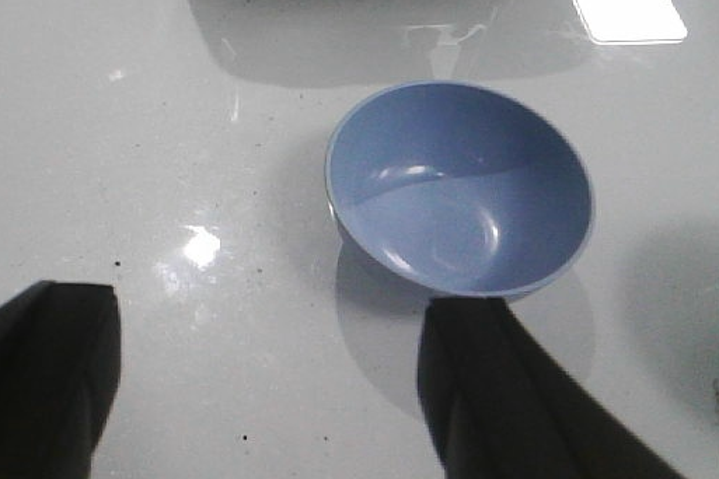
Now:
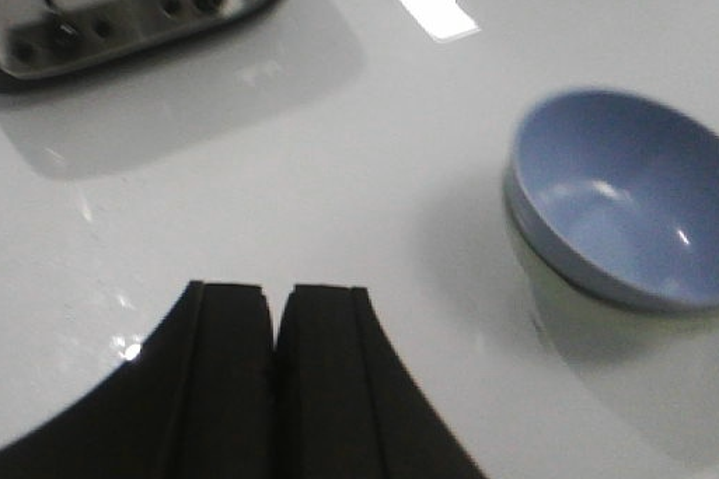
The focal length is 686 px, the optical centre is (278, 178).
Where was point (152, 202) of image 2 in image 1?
[323, 130]
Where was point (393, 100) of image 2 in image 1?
[610, 107]
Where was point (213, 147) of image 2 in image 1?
hidden
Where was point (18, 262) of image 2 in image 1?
[179, 145]
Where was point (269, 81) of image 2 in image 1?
[478, 44]
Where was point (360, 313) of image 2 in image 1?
on the gripper
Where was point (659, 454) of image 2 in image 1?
out of view
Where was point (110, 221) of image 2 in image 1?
[277, 135]
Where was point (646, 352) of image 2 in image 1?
out of view
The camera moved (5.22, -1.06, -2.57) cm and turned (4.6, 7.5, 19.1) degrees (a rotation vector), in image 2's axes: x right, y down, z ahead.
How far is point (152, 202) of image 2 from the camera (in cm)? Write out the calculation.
Same point in image 1: (323, 130)
Lens distortion: small
With the camera's turn undone = (323, 130) rotated by (-4.6, -7.5, -19.1) degrees = (226, 187)
Shift in x = 226 − 152 = 74 px
Pixels from centre = 226 − 278 = -52 px
Depth = (focal length × move right − pixels from centre × move ahead) ÷ shift = (686 × 5.22 − (-52) × (-2.57)) ÷ 74 = (3580.92 − 133.64) ÷ 74 = 3447.28 ÷ 74 = 46.6 cm
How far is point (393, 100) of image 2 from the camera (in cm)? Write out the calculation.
Same point in image 1: (610, 107)
Lens distortion: small
With the camera's turn undone = (610, 107) rotated by (-4.6, -7.5, -19.1) degrees = (474, 79)
Shift in x = 474 − 393 = 81 px
Pixels from centre = 474 − 278 = 196 px
Depth = (focal length × move right − pixels from centre × move ahead) ÷ shift = (686 × 5.22 − 196 × (-2.57)) ÷ 81 = (3580.92 − (-503.72)) ÷ 81 = 4084.64 ÷ 81 = 50.4 cm
